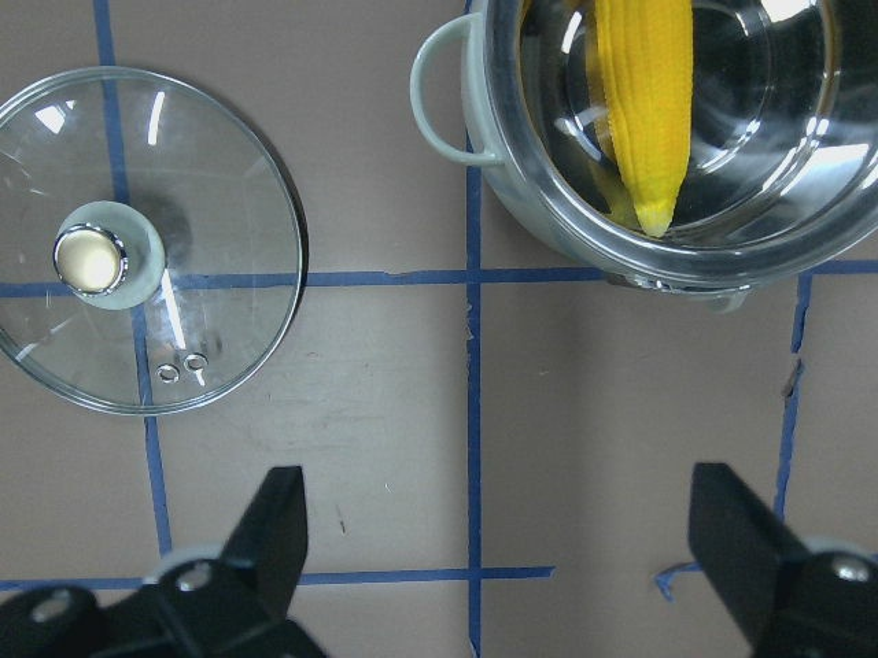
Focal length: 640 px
1. Where's the lid at (x=144, y=262) relative to the claw, left or right?
1: left
2: right
1
2. How far above or below the gripper's pointing line does the lid at (x=144, y=262) sit in the in-hand camera?
1: 1.1 inches down
2: 1.1 inches up
2
3. How far apart are the fingertips and the pot at (x=482, y=161)?
1: 3.8 inches
2: 8.0 inches
2
4. how much further forward from the jaw tips to the lid at (x=144, y=262)
1: 10.0 inches
2: 18.3 inches
3: 3.0 inches
4: 5.5 inches
1
